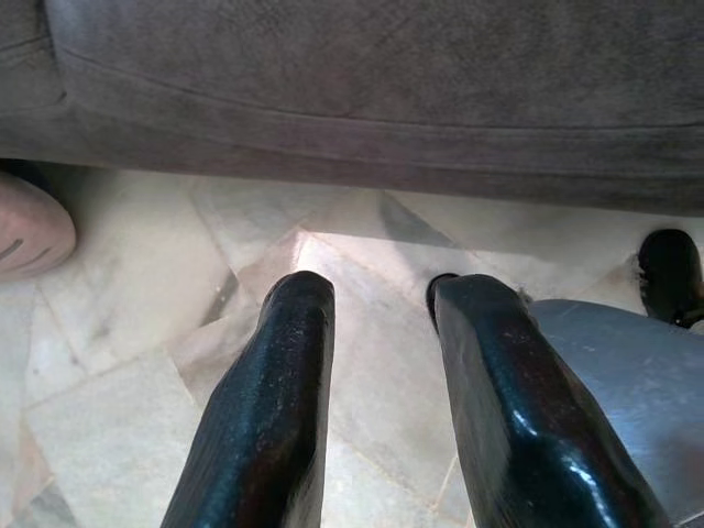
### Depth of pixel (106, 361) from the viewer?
72.8 cm

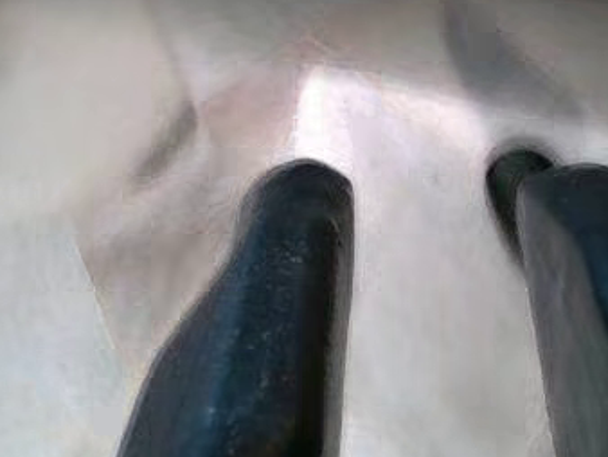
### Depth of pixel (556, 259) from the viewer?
8.0 cm

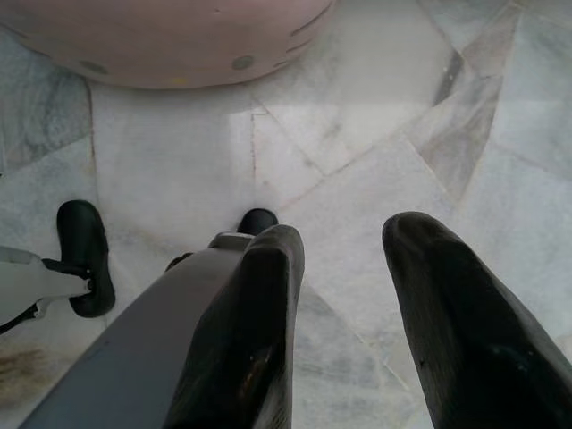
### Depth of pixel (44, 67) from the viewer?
56.9 cm

